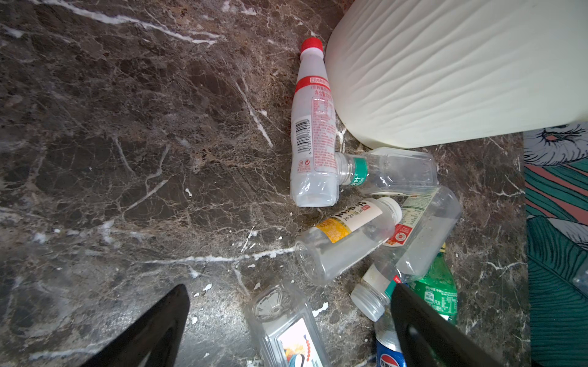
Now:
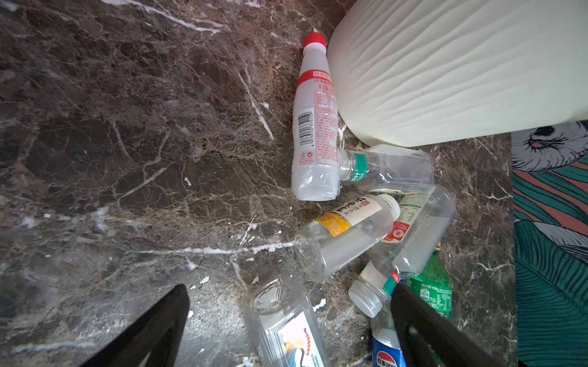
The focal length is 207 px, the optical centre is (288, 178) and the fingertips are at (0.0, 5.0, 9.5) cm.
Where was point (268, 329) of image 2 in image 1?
[268, 336]
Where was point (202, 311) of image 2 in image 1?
[206, 317]
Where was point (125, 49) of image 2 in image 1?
[124, 67]
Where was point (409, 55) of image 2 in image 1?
[407, 58]
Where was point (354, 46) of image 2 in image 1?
[352, 49]
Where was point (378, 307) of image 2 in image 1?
[380, 311]
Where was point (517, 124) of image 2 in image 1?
[521, 126]
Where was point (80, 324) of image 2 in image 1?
[90, 332]
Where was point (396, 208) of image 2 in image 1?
[398, 211]
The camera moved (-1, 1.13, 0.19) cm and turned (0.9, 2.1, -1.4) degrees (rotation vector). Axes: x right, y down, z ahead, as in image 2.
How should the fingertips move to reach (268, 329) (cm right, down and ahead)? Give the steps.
In image 1: (268, 336)
Lens distortion: small
Without the rotation = (268, 336) rotated by (-0.9, -2.1, 1.4) degrees = (256, 341)
Disparity in x = 256 − 268 = -12 px
Pixels from centre = 256 − 288 = -32 px
Depth = (focal length × move right − pixels from centre × move ahead) / disparity = (207 × (-1) − (-32) × 0.19) / (-12) = (-207 − (-6.08)) / (-12) = -200.92 / (-12) = 16.7 cm
Right of the camera ≈ -1.6 cm
Down from the camera ≈ 11.5 cm
Offset = (right, down, depth) − fingertips = (-1.6, 11.5, 16.7) − (0.0, 5.0, 9.5) = (-1.6, 6.5, 7.2) cm
Would the fingertips close on that exact spot? no
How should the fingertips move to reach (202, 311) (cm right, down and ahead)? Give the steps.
In image 1: (206, 317)
Lens distortion: small, but non-square pixels can throw off triangulation
Depth ≈ 20.7 cm
Right of the camera ≈ -8.6 cm
Down from the camera ≈ 12.6 cm
Offset = (right, down, depth) − fingertips = (-8.6, 12.6, 20.7) − (0.0, 5.0, 9.5) = (-8.6, 7.6, 11.2) cm
Would the fingertips close on that exact spot? no
